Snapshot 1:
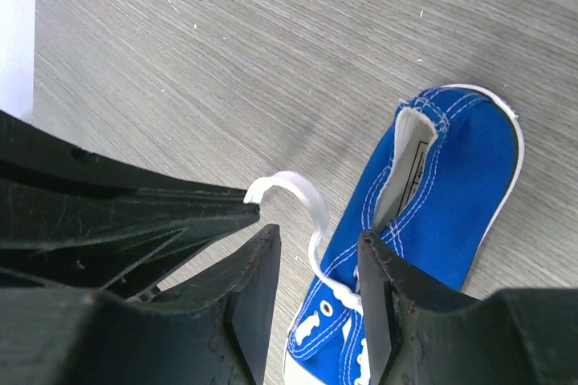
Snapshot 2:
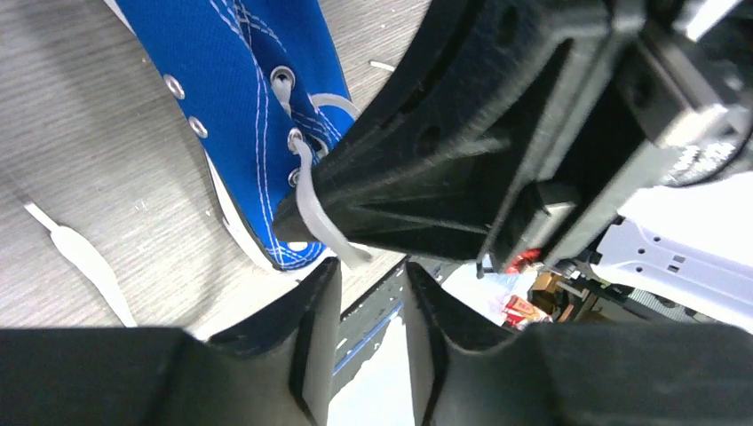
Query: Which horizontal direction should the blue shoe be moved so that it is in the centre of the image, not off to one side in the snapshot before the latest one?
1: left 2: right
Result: 1
